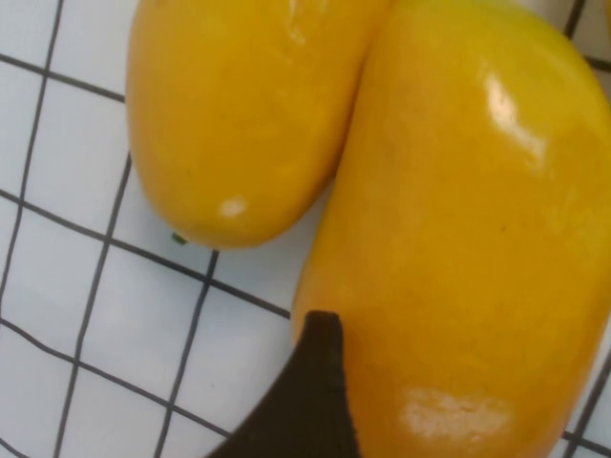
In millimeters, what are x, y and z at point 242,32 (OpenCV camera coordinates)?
(-12, -43, 120)

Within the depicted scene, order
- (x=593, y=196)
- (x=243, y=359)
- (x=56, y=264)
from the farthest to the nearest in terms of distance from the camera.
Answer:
(x=56, y=264), (x=243, y=359), (x=593, y=196)

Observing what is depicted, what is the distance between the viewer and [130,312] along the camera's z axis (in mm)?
206

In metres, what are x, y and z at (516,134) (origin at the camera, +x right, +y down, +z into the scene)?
(0.039, -0.020, 0.106)

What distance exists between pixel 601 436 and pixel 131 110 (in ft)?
0.494

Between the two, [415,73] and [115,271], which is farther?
[115,271]

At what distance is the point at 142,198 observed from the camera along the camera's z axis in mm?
201

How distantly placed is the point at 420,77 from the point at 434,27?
1.0 centimetres

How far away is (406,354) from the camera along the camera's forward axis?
0.115 m

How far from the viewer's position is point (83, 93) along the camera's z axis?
0.674 feet

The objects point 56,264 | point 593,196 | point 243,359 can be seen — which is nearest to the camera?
point 593,196

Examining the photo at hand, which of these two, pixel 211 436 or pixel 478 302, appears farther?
pixel 211 436

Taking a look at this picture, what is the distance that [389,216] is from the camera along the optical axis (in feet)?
0.378

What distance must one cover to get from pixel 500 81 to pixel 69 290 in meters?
0.169

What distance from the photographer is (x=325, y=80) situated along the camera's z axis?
0.411 ft

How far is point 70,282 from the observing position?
21.3 cm

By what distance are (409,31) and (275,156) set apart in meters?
0.038

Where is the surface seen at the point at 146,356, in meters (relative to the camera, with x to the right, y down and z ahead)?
(-0.055, 0.041, 0.206)

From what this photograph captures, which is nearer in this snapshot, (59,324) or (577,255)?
(577,255)

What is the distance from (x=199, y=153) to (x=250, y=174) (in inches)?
0.49

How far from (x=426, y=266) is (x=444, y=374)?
2.2 centimetres

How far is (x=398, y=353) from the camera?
0.380 ft

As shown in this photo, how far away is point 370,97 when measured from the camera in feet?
0.394
